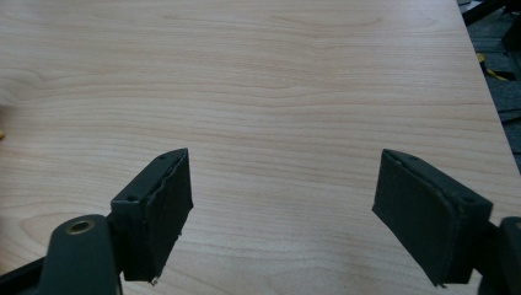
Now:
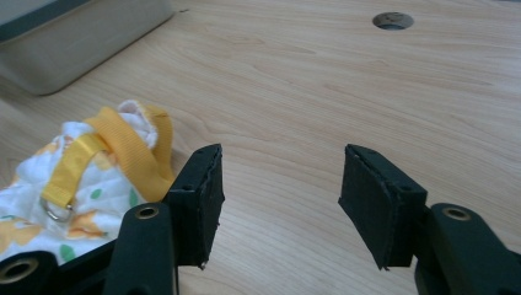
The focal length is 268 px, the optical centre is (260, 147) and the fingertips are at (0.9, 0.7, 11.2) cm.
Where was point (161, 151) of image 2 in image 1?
out of view
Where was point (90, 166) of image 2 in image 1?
out of view
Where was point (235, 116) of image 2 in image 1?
[72, 61]
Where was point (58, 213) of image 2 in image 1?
out of view
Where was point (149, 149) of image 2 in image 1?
out of view
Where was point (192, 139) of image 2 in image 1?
[23, 91]
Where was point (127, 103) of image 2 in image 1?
out of view
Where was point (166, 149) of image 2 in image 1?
out of view
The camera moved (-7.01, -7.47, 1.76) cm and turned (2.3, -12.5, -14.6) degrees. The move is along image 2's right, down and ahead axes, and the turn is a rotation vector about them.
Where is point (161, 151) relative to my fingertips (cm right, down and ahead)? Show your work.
In image 1: out of view, so can't triangulate
Depth by eye: about 20.8 cm
Right of the camera = (x - centre x) * depth / focal length = (161 - 260) * 20.8 / 268 = -7.7 cm
Down from the camera = (y - centre y) * depth / focal length = (151 - 147) * 20.8 / 268 = 0.3 cm
From the fingertips = (right, down, depth) - fingertips = (-7.7, 0.3, 20.8) - (0.9, 0.7, 11.2) = (-8.6, -0.4, 9.6) cm
Is that point where the fingertips would close? no
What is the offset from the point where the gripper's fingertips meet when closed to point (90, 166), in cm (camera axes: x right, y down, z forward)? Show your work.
In image 1: out of view, so can't triangulate
Depth by eye: about 16.6 cm
Right of the camera = (x - centre x) * depth / focal length = (90 - 260) * 16.6 / 268 = -10.5 cm
Down from the camera = (y - centre y) * depth / focal length = (166 - 147) * 16.6 / 268 = 1.2 cm
From the fingertips = (right, down, depth) - fingertips = (-10.5, 1.2, 16.6) - (0.9, 0.7, 11.2) = (-11.4, 0.5, 5.4) cm
Is that point where the fingertips would close? no
